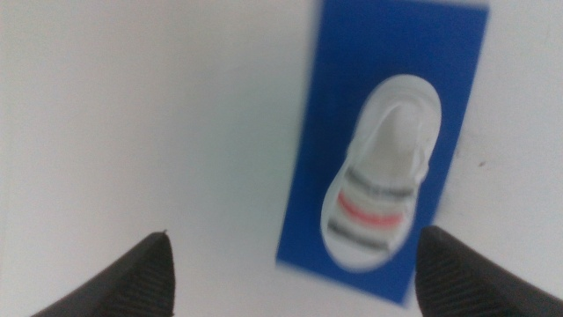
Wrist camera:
I'd like to know which is nearer the camera: the spot at (256, 104) or the spot at (8, 177).
A) the spot at (8, 177)
B) the spot at (256, 104)
=> B)
Report the depth value at the mat near (457, 80).
A) 13.4 centimeters
B) 24.4 centimeters
C) 44.4 centimeters
=> B)
What depth would a depth sensor at the camera report for the spot at (224, 172)?
A) 16.9 centimeters
B) 29.8 centimeters
=> B)
